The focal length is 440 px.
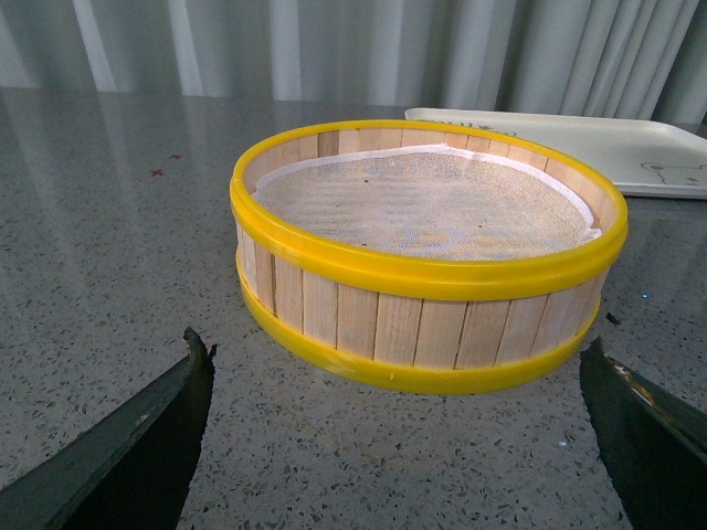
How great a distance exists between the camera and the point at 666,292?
0.281 metres

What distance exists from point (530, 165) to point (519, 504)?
9.22 inches

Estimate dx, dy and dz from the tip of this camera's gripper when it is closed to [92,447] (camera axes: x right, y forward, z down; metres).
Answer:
(-0.049, -0.034, 0.006)

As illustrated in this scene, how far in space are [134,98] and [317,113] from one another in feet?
0.936

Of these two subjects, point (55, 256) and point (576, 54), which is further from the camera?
point (576, 54)

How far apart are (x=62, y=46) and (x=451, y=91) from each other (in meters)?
0.621

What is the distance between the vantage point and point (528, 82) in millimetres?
694

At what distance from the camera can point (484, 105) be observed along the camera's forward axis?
710 millimetres

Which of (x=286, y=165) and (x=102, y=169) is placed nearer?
(x=286, y=165)

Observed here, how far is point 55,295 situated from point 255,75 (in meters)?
0.573

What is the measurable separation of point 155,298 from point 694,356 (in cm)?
29.3

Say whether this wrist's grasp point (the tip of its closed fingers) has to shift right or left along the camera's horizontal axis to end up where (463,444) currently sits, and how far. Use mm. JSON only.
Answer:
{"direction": "right", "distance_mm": 35}

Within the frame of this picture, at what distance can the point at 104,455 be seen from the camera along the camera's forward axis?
0.066 meters

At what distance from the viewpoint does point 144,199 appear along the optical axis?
36.1 centimetres

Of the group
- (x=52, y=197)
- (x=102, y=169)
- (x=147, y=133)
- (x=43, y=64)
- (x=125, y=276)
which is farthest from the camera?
(x=43, y=64)

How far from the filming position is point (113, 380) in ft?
0.641

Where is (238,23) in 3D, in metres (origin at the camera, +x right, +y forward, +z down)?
(-0.177, 0.673, -0.382)

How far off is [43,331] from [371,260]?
0.174 meters

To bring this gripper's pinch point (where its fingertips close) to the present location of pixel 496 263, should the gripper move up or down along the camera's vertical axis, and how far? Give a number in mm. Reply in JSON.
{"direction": "up", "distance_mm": 25}

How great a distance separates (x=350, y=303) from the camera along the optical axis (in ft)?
0.596

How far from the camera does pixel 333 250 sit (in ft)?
0.573

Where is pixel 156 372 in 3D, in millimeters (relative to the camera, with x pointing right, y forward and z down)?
(-90, 201, 46)

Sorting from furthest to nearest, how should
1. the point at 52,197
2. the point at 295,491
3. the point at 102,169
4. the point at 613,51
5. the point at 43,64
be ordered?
the point at 43,64 → the point at 613,51 → the point at 102,169 → the point at 52,197 → the point at 295,491

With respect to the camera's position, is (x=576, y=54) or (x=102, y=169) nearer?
(x=102, y=169)

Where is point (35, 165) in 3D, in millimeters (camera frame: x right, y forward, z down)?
(-302, 416, -102)

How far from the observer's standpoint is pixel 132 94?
2.294 feet

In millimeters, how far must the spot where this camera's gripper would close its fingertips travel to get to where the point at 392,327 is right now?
81
